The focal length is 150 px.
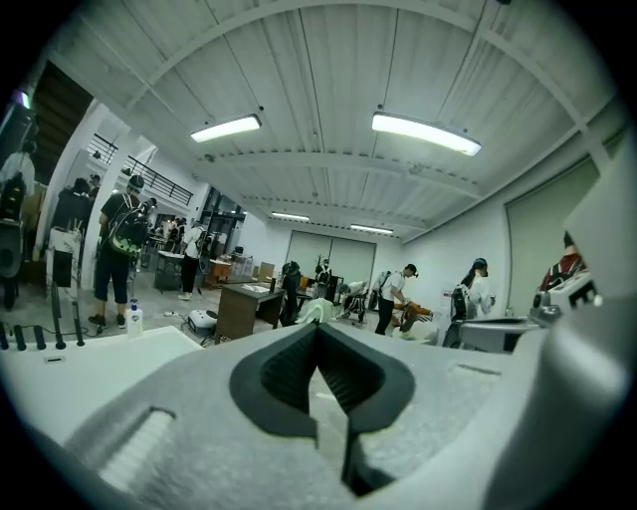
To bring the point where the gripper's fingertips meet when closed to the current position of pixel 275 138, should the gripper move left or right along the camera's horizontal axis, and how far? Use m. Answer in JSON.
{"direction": "left", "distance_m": 0.646}

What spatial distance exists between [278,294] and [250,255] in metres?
3.352

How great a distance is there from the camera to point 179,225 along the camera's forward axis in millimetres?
3458

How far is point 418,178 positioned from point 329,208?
7.824 feet

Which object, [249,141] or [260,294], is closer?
[260,294]

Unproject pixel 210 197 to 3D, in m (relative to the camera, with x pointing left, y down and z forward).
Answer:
(3.732, -1.859, 4.418)

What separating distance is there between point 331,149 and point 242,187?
9.157 ft

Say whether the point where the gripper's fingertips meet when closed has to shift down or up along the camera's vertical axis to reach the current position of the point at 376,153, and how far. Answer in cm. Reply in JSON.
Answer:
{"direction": "up", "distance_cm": 144.0}

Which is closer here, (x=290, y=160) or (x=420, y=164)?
(x=420, y=164)

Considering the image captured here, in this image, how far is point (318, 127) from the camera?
1.600 metres

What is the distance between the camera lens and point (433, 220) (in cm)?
318.9

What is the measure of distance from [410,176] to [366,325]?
3275mm

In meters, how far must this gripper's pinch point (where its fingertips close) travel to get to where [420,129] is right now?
1.754

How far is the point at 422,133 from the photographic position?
3.409 ft

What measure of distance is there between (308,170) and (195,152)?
7.771 ft

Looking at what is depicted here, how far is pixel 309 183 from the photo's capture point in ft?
9.970

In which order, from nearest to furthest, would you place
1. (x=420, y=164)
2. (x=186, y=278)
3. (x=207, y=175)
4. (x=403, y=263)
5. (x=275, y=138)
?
(x=420, y=164), (x=275, y=138), (x=186, y=278), (x=207, y=175), (x=403, y=263)

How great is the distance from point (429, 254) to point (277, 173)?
4.105m

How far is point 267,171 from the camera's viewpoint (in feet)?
9.177

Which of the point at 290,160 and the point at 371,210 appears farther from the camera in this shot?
the point at 371,210

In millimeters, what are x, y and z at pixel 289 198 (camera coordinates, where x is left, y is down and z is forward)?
(786, -1425, 3917)

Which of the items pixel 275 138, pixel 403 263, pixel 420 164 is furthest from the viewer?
pixel 403 263

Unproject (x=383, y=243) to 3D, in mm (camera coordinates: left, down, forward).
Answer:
(-2018, -238, 4423)

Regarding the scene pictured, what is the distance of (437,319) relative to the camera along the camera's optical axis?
217.3 cm

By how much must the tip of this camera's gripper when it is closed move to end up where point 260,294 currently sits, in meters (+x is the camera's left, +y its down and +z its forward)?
(0.638, 0.417, 1.438)

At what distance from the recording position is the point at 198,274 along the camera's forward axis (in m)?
3.205

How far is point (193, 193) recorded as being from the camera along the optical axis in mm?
4290
